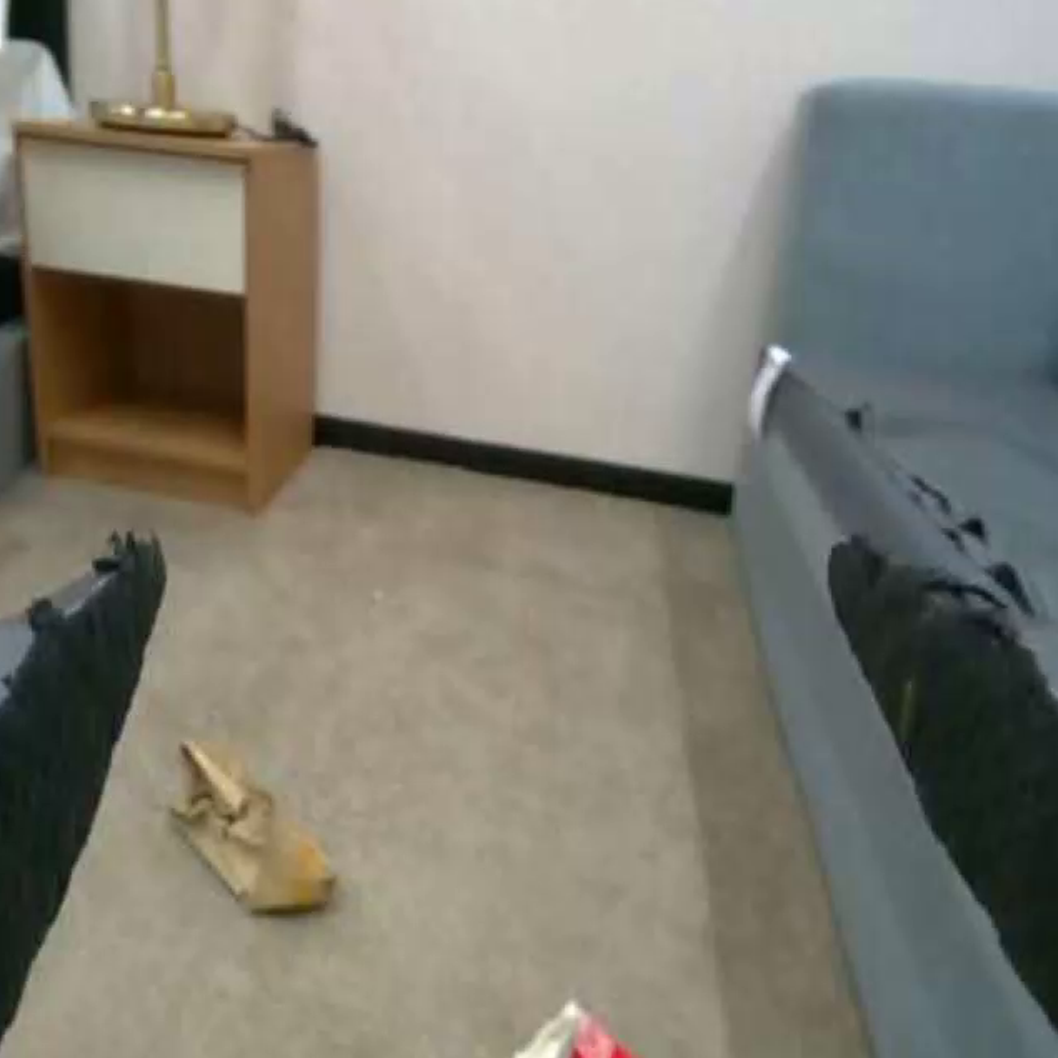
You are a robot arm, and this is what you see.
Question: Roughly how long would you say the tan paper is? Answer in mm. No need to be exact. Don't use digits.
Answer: One hundred sixty millimetres.

